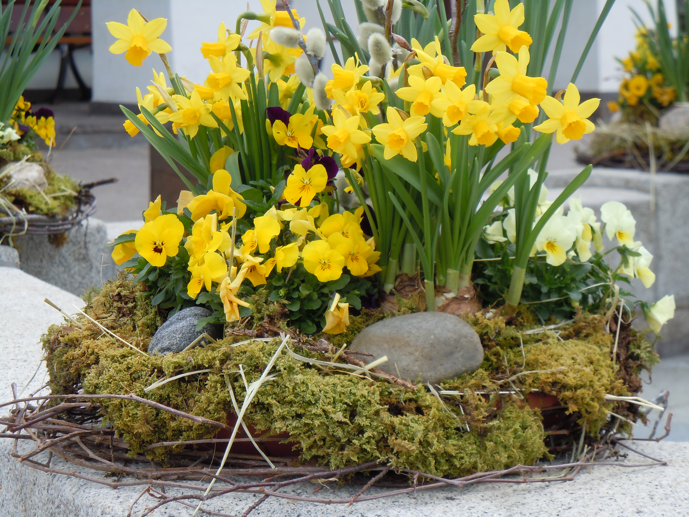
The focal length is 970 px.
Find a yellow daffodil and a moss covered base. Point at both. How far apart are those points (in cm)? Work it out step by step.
Yellow daffodil: at (138, 37), depth ≈ 78.9 cm
Moss covered base: at (344, 398), depth ≈ 68.6 cm
Gap in the image plane ≈ 32.7 cm
Depth gap = 78.9 - 68.6 = 10.3 cm
Straight-line distance = sqrt(gap in the image plane^2 + depth gap^2) = sqrt(32.7^2 + 10.3^2) = 34.3 cm
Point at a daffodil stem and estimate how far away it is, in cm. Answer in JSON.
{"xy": [515, 291], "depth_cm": 81.7}
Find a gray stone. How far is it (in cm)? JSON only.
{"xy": [423, 345], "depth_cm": 72.4}
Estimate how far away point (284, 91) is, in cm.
87.5
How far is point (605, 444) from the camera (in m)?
0.80
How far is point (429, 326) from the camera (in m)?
0.73
